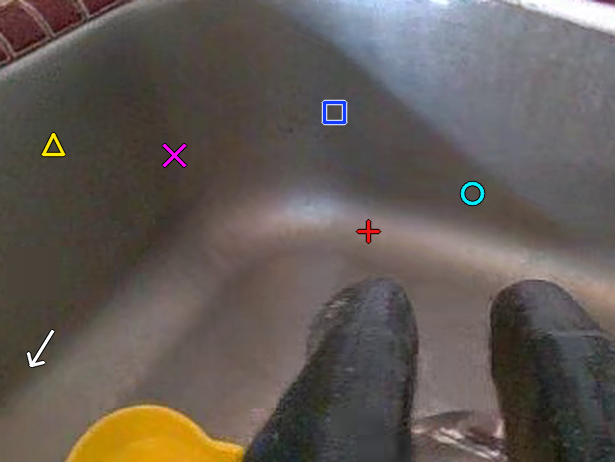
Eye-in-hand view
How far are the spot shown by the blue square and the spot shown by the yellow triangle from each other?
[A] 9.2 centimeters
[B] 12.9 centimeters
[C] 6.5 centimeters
B

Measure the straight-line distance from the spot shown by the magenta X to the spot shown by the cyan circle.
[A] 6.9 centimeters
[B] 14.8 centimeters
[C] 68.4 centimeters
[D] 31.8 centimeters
B

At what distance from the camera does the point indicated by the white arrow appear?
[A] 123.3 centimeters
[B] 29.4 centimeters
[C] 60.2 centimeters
B

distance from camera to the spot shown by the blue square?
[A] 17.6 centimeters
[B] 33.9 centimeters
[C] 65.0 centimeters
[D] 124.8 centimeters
B

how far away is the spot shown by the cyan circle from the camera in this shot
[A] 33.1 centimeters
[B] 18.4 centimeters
A

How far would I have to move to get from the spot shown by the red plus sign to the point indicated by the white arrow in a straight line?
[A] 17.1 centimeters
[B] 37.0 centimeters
A

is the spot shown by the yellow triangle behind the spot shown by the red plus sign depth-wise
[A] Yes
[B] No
B

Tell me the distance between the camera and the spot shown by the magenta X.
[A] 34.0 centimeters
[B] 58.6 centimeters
A

